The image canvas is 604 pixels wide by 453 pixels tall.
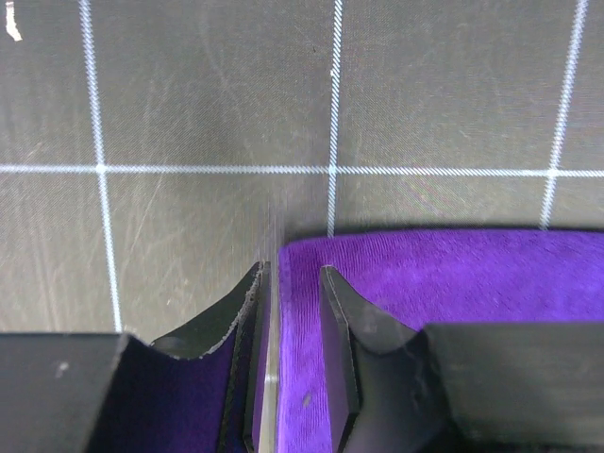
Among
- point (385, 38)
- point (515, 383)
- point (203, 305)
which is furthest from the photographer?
point (203, 305)

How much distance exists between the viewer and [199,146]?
0.166 m

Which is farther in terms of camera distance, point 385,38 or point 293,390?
point 293,390

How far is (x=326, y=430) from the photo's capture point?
19.3 cm

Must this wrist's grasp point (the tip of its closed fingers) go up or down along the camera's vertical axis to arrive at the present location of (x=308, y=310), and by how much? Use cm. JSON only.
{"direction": "down", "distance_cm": 2.0}

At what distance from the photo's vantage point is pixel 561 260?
176 mm

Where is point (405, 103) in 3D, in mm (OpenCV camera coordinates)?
(46, -56, 164)

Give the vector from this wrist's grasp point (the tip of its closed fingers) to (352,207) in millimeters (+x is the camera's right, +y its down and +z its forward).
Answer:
(27, -28, 25)

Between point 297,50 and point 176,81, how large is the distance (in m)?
0.054

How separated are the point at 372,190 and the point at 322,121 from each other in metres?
0.039

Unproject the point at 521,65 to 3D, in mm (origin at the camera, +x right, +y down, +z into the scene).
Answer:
(97, -72, 162)

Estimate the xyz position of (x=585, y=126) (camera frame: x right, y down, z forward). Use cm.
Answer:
(13.0, -4.7, 16.9)

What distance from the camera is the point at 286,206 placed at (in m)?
0.173

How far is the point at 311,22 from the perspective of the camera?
6.12 inches

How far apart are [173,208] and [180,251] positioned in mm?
21

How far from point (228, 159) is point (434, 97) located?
96 mm

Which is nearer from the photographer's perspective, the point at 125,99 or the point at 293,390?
the point at 125,99

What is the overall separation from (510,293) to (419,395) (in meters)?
0.165

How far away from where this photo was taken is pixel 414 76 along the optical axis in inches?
6.37

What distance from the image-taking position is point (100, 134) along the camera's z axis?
0.163 meters

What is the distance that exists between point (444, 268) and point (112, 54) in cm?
17.6

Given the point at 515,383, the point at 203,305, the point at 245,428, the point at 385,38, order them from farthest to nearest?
the point at 203,305
the point at 385,38
the point at 245,428
the point at 515,383

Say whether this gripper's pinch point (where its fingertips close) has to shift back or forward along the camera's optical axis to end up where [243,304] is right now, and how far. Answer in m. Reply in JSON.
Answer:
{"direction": "back", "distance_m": 0.049}

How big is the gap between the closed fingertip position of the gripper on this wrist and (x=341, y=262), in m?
0.031

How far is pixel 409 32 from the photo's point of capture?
158 millimetres

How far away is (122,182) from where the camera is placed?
6.62 inches
